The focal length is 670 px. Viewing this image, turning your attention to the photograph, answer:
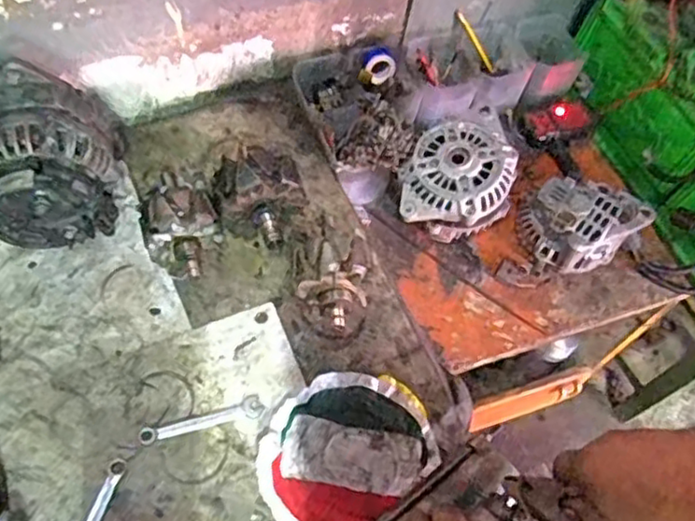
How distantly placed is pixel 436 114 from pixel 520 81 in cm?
18.3

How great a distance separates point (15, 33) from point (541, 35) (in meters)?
0.752

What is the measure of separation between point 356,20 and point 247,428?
0.591 meters

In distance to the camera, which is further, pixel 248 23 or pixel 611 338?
pixel 611 338

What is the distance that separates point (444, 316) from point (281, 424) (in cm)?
27.9

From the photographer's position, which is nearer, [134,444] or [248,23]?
[134,444]

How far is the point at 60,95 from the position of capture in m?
0.717

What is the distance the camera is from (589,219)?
0.901 metres

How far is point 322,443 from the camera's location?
693mm

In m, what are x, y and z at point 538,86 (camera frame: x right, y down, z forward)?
(0.301, -0.275, 1.053)

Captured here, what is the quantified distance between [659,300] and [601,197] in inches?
6.45

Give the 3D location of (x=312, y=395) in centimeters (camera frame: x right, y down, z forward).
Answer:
(-3.8, 14.5, 71.8)

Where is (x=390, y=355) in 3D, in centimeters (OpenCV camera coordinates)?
(5.0, 10.8, 76.3)

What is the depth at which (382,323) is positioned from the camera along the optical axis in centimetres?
77.7

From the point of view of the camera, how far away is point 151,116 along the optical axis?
916 mm

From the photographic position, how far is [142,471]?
67.0 cm

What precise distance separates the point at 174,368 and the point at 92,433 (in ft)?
0.337

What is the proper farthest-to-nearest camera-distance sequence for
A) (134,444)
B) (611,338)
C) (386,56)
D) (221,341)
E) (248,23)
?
(611,338)
(386,56)
(248,23)
(221,341)
(134,444)

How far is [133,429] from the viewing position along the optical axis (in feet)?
2.247

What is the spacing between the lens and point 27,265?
76.8 centimetres

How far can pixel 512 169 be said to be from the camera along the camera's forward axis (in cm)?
82.6

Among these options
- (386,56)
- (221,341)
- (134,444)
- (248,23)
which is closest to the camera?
(134,444)
